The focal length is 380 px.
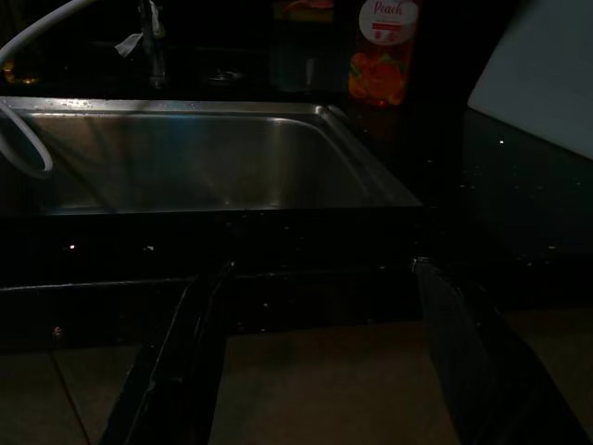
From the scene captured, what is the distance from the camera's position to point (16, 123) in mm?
548

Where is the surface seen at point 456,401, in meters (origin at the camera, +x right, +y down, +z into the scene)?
(0.036, 0.041, 0.081)

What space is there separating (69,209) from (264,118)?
367mm

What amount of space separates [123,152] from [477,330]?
638 millimetres

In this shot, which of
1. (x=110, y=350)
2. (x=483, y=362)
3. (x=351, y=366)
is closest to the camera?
(x=483, y=362)

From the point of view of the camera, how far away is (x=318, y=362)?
28.9cm

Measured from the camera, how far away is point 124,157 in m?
0.620

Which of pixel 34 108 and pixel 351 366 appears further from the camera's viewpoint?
pixel 34 108

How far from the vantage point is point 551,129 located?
475 mm

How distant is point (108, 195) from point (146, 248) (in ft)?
1.593

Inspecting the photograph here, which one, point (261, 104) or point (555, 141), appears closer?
point (555, 141)

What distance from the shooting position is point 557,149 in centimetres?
45.0

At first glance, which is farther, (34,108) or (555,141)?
(34,108)

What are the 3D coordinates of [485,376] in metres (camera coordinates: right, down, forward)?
(0.037, 0.031, 0.071)

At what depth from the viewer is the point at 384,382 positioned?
317 millimetres

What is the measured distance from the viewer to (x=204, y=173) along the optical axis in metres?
0.655

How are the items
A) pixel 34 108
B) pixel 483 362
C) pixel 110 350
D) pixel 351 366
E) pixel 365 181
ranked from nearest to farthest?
pixel 483 362 → pixel 110 350 → pixel 351 366 → pixel 365 181 → pixel 34 108

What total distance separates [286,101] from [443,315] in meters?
0.590

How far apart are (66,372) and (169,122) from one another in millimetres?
440

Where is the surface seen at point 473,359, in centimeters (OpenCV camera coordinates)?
(3.7, 3.0, 7.6)

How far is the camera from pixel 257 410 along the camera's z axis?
31.1cm

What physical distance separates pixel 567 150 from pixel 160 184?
0.595 m

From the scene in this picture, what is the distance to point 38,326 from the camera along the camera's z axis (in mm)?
202
